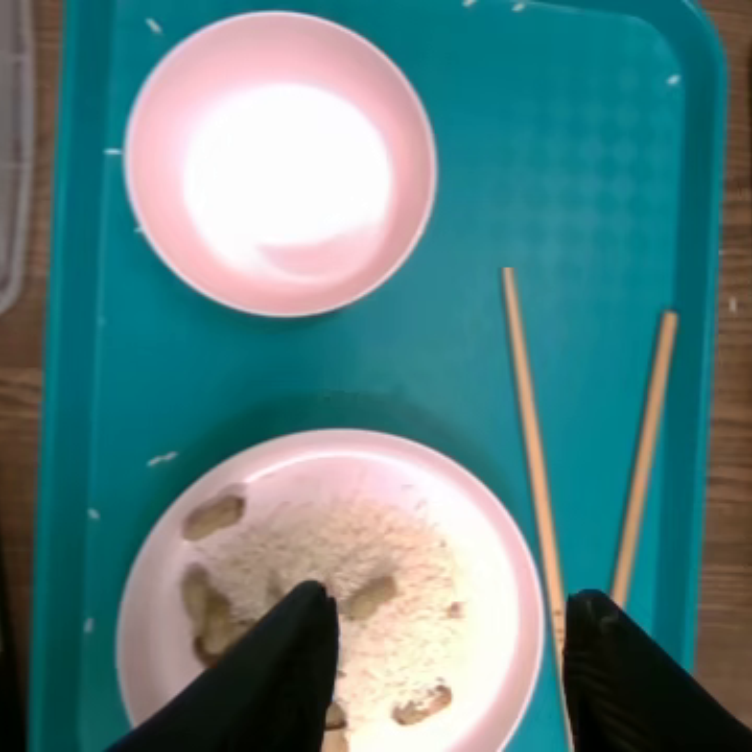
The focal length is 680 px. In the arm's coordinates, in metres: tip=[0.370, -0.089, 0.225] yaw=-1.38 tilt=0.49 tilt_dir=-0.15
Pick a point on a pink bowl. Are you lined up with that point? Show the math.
Pink bowl: at (280, 153)
Spot straight below the gripper: (366, 451)
Offset right in the image ≈ -0.039 m
Offset up in the image ≈ 0.133 m
Image right, in the arm's axes = (cos(yaw), sin(yaw)) = (cos(-1.38), sin(-1.38)) = (0.190, -0.982)
Image up, in the arm's axes = (-sin(yaw), cos(yaw)) = (0.982, 0.190)
Move = offset right × image right + offset up × image up = -0.039 × (0.190, -0.982) + 0.133 × (0.982, 0.190) = (0.123, 0.064) m
New position = tip + move = (0.370, -0.089) + (0.123, 0.064) = (0.493, -0.025) m
Length of the move = √(0.123² + 0.064²) = 0.139 m
Lined up (within 0.02 m)? 0.139 ≥ 0.02, so no
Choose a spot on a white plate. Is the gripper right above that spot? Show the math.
White plate: at (337, 462)
Spot straight below the gripper: (366, 451)
Offset right in the image ≈ -0.012 m
Offset up in the image ≈ -0.006 m
Image right, in the arm's axes = (cos(yaw), sin(yaw)) = (cos(-1.38), sin(-1.38)) = (0.190, -0.982)
Image up, in the arm's axes = (-sin(yaw), cos(yaw)) = (0.982, 0.190)
Move = offset right × image right + offset up × image up = -0.012 × (0.190, -0.982) + (-0.006) × (0.982, 0.190) = (-0.008, 0.011) m
New position = tip + move = (0.370, -0.089) + (-0.008, 0.011) = (0.362, -0.078) m
Length of the move = √((-0.008)² + 0.011²) = 0.014 m
Lined up (within 0.02 m)? 0.014 < 0.02, so yes
